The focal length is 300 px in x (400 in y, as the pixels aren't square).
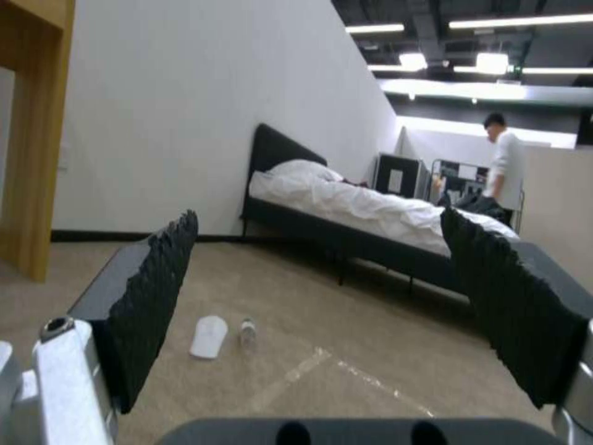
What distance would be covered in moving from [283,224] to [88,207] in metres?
1.332

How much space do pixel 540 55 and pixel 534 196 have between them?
9.817ft

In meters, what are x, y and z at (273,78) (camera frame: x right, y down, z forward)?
(-0.224, -0.999, 2.770)

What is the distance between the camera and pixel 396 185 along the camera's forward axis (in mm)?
5043

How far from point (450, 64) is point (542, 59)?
170.8cm

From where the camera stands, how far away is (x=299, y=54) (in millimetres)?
3047

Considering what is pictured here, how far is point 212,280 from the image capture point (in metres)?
1.560

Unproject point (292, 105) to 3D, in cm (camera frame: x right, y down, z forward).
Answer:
(-5.3, -90.4, 308.8)

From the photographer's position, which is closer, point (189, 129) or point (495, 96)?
point (189, 129)

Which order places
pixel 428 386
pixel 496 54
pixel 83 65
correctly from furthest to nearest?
pixel 496 54, pixel 83 65, pixel 428 386

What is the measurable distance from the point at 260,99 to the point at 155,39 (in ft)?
3.337

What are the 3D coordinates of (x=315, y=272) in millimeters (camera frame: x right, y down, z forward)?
(141, 288, 2318)

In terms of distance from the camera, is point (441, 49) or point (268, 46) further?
point (441, 49)

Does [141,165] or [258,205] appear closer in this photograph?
[141,165]

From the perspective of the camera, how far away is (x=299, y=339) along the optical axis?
3.907 ft

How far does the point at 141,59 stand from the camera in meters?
1.749

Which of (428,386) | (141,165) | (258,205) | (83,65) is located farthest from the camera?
(258,205)

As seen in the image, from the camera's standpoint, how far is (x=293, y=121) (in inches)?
123.81

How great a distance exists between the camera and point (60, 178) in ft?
4.934

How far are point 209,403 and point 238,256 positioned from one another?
4.946ft

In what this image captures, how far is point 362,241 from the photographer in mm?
2121

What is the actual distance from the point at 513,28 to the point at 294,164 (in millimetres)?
5492

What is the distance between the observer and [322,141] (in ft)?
12.228
